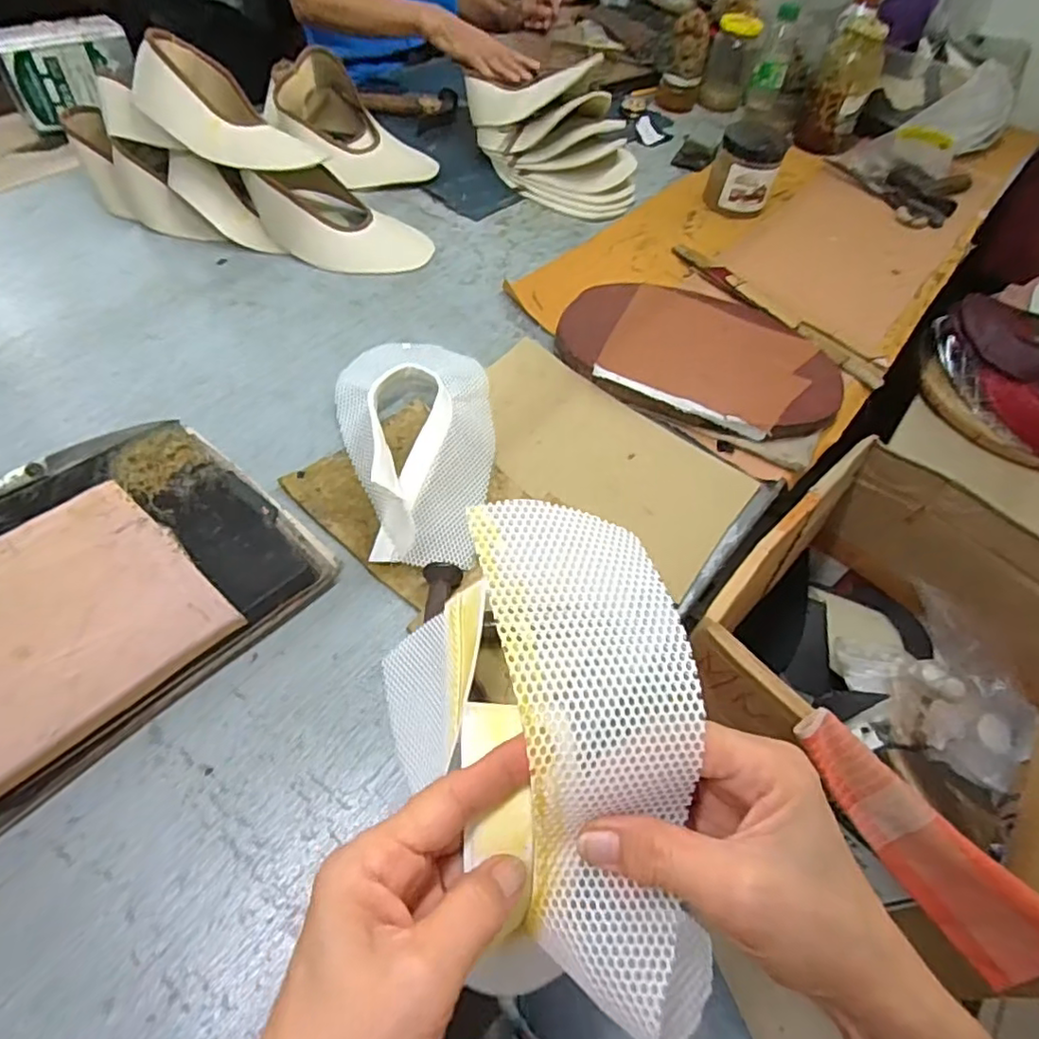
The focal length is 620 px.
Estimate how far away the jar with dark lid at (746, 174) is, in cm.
89.2
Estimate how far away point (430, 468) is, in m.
0.517
